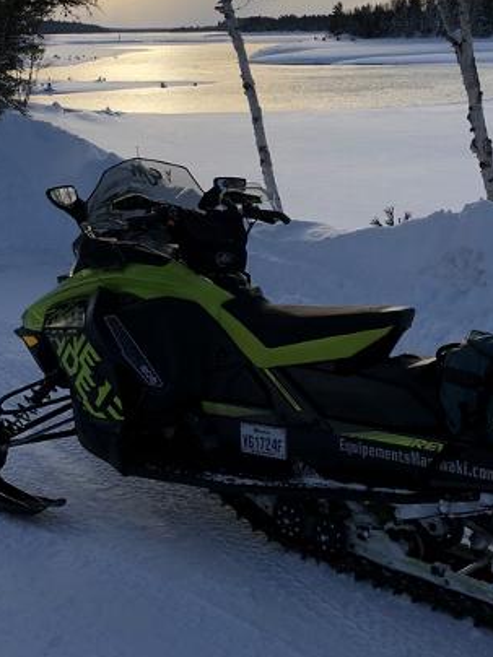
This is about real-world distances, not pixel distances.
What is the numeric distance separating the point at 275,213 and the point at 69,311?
887 mm

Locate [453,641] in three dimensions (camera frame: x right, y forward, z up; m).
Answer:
(0.59, 2.89, -0.89)

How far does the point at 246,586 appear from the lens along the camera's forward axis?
3206 millimetres

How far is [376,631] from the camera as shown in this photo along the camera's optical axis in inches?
116

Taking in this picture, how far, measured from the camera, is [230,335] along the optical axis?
336cm

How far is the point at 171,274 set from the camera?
3488 millimetres

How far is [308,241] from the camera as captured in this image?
24.1 feet

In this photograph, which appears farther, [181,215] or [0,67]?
[0,67]

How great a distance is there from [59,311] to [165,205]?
625mm

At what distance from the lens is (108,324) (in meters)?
3.57

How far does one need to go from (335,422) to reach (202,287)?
2.24 ft

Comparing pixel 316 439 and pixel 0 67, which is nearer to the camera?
pixel 316 439

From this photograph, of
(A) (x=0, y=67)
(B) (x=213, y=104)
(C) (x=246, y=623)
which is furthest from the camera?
(B) (x=213, y=104)

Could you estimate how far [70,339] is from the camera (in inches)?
147

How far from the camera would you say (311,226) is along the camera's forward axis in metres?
7.77

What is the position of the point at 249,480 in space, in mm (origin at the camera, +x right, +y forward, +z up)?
(13, 3336, -497)

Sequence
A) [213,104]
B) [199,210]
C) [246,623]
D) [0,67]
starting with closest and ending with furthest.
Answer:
[246,623] < [199,210] < [0,67] < [213,104]

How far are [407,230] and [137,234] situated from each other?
352 centimetres

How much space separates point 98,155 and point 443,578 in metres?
7.15

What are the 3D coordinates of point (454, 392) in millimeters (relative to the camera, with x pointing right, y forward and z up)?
(585, 2795, -180)

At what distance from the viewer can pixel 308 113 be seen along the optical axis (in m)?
29.9

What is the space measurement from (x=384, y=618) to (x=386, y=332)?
85 cm

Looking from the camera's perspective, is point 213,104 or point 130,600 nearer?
point 130,600
